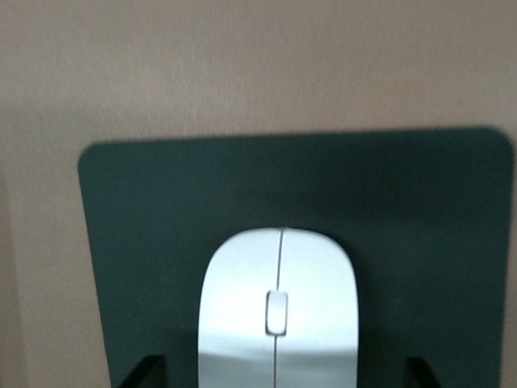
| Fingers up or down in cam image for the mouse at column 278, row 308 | up |
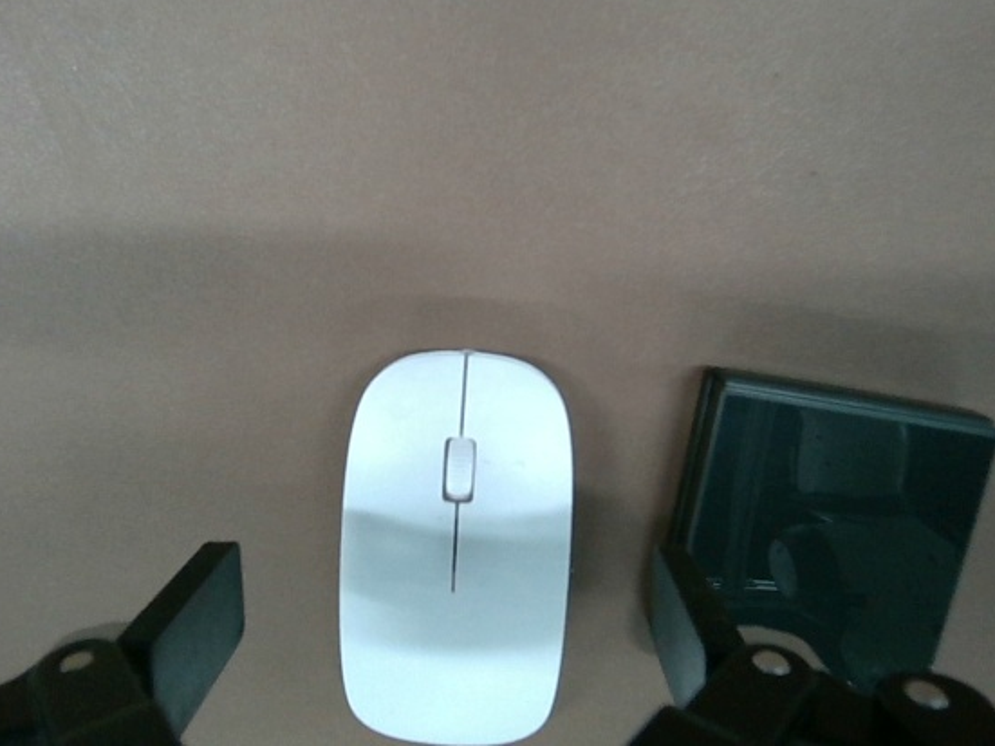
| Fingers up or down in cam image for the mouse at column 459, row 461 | up |
